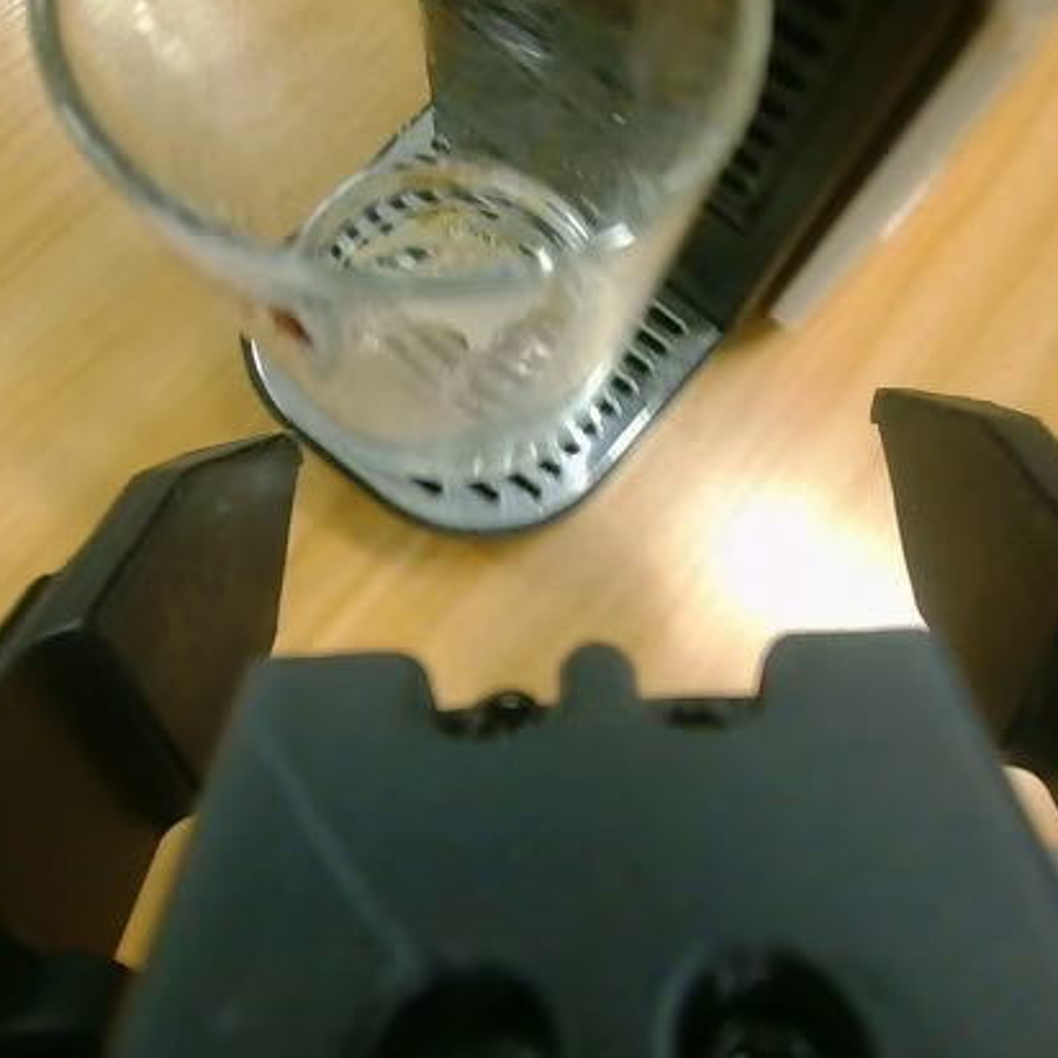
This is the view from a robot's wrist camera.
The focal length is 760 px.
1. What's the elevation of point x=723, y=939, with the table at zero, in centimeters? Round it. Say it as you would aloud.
Thirteen centimetres
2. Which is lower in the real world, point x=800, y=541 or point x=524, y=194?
Point x=800, y=541
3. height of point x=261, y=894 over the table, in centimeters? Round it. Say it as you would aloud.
Twelve centimetres
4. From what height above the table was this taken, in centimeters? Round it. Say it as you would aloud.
Seventeen centimetres
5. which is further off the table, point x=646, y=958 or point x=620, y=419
Point x=646, y=958
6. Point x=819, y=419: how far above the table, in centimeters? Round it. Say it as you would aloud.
Zero centimetres
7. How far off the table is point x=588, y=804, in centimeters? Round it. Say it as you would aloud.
Twelve centimetres
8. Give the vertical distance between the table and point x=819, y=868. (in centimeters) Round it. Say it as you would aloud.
Twelve centimetres
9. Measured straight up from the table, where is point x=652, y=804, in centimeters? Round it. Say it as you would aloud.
Twelve centimetres
